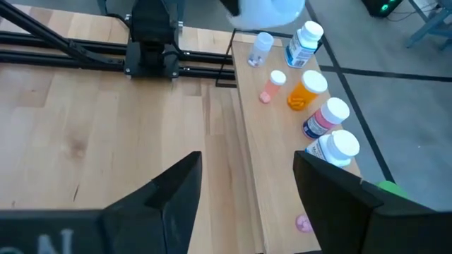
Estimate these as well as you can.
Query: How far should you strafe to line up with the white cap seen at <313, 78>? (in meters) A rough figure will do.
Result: right 0.13 m
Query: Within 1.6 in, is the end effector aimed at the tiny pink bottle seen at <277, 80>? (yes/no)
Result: no
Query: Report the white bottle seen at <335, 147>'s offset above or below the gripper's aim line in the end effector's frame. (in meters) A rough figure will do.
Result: down 0.08 m
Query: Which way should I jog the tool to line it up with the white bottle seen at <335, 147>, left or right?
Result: right
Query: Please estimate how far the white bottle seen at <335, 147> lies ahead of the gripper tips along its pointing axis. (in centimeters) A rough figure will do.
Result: roughly 18 cm
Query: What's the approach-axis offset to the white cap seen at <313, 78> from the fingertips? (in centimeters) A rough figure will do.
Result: roughly 29 cm
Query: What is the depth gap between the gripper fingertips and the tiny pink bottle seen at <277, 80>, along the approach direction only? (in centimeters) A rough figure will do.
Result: roughly 27 cm
